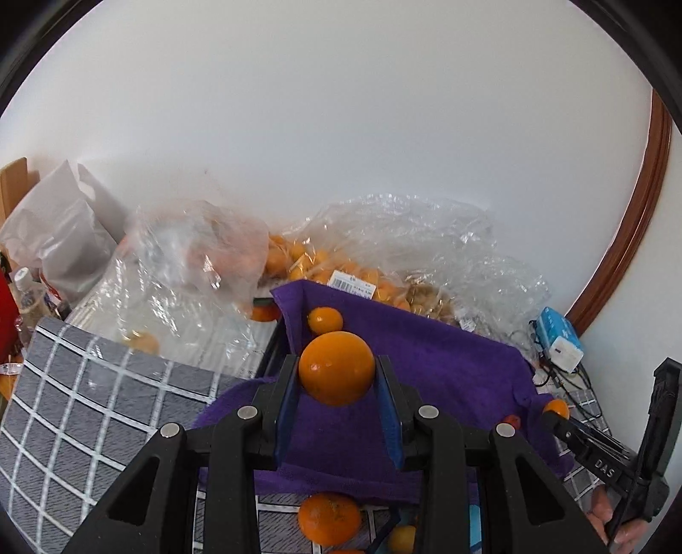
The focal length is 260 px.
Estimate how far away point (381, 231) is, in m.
0.350
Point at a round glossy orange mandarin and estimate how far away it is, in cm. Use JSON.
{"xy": [323, 320], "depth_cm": 26.5}
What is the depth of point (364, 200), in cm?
31.5
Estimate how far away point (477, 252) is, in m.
0.375
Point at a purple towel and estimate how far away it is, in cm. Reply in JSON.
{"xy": [474, 377], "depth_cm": 28.9}
